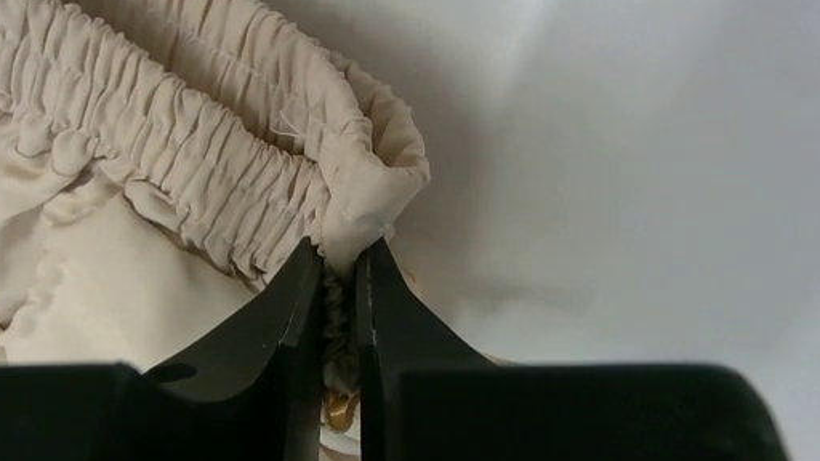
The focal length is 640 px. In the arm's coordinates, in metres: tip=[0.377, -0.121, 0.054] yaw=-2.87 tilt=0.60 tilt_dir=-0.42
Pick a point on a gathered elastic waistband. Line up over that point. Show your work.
Gathered elastic waistband: at (173, 138)
Going straight down, the gripper lands at: (396, 194)
Error right in the image ≈ -0.045 m
Error up in the image ≈ 0.022 m
Image right, in the arm's axes = (cos(yaw), sin(yaw)) = (cos(-2.87), sin(-2.87)) = (-0.963, -0.268)
Image up, in the arm's axes = (-sin(yaw), cos(yaw)) = (0.268, -0.963)
Move = error right × image right + error up × image up = -0.045 × (-0.963, -0.268) + 0.022 × (0.268, -0.963) = (0.049, -0.009) m
Goal = tip + move = (0.377, -0.121) + (0.049, -0.009) = (0.426, -0.130) m
Length of the move = √(0.049² + (-0.009)²) = 0.050 m
Lined up already (within 0.02 m)? 0.050 ≥ 0.02, so no
